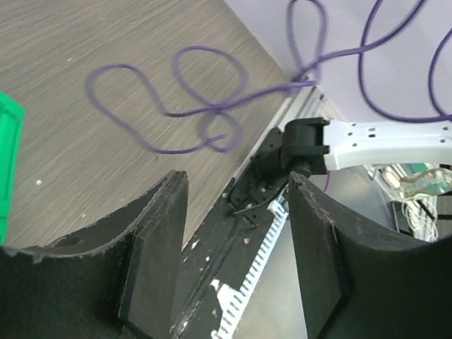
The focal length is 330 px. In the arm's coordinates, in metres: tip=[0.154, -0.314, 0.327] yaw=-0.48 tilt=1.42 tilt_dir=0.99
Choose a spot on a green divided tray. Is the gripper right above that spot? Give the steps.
Green divided tray: at (0, 116)
Spot straight below the gripper: (73, 264)
Gap right in the picture ~ -0.110 m
Gap up in the picture ~ 0.125 m
Picture right, in the arm's axes = (cos(yaw), sin(yaw)) = (cos(-0.48), sin(-0.48)) = (0.887, -0.462)
Picture up, in the arm's axes = (-sin(yaw), cos(yaw)) = (0.462, 0.887)
Move = gap right * picture right + gap up * picture up = -0.110 * (0.887, -0.462) + 0.125 * (0.462, 0.887) = (-0.040, 0.162) m
Target = tip + move = (0.154, -0.314) + (-0.040, 0.162) = (0.114, -0.152) m
Distance to move = sqrt((-0.040)**2 + 0.162**2) = 0.167 m
Lined up (within 0.02 m)? 0.167 >= 0.02, so no
